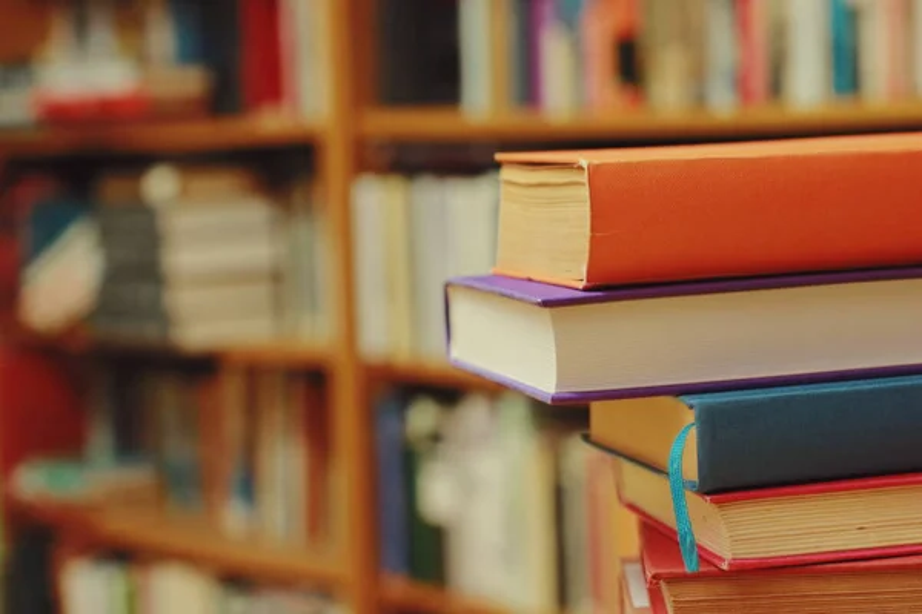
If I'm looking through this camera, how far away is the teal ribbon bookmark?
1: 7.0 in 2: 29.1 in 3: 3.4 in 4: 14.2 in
2

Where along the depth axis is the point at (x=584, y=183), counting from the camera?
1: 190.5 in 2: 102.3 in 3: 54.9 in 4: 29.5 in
4

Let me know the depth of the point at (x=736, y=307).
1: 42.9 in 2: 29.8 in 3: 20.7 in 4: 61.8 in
2

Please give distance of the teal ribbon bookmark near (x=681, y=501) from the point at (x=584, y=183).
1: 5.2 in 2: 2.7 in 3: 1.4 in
1

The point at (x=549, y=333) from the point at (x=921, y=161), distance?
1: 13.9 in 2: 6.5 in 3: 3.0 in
2

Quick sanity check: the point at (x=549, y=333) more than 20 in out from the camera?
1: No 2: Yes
2

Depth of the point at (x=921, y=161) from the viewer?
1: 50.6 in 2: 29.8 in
2

